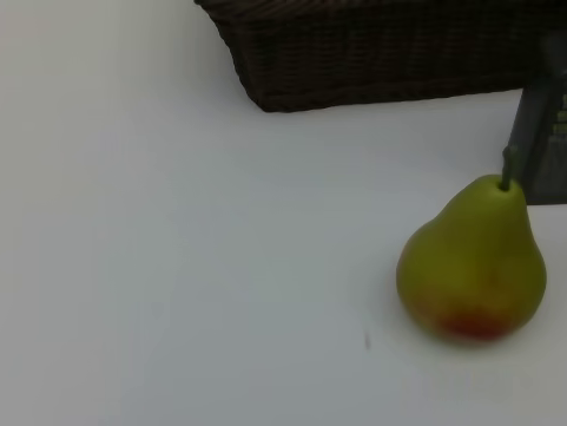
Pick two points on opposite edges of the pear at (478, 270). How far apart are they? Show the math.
True size ~ 7.0 cm
Opposite edges: (420, 324), (529, 223)
Apparent size = sqrt((529 - 420)**2 + (324 - 223)**2) = 149 px
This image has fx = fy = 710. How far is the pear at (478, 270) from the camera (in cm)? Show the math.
Depth = focal length * true size / apparent size = 710 * 7.0 / 149 = 33.4 cm
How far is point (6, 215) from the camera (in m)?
0.433
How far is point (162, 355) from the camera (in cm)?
36.9
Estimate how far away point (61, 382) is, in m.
0.361
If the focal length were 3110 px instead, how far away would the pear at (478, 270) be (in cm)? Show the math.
Depth = focal length * true size / apparent size = 3110 * 7.0 / 149 = 146.1 cm
